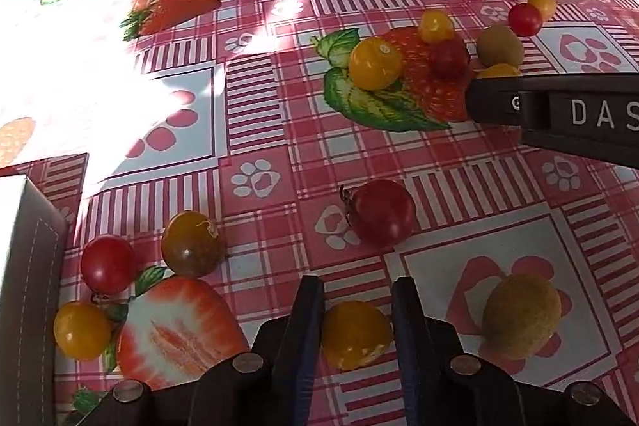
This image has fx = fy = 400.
The yellow fruit at x=355, y=329 stays put; to reach it, must the yellow tomato at x=373, y=66 move farther from the camera or closer to it?
closer
I'm curious, is the yellow tomato at x=373, y=66 narrower than 51 mm? Write 1 for yes and 0 for no.
1
The dark red tomato at x=107, y=260 is where the yellow fruit at x=355, y=329 has to end up. Which way does it move, left or right?
left
If the yellow tomato at x=373, y=66 were picked up and set down at the dark red tomato at x=107, y=260, which way would it have moved across the image: left or right?
left
If the robot picked up the yellow fruit at x=355, y=329, which way would it have to carry it in the image to reach the yellow tomato at x=373, y=66, down or up?
up
camera-relative depth of the dark red tomato at x=107, y=260 versus the yellow tomato at x=373, y=66: farther or closer?
closer
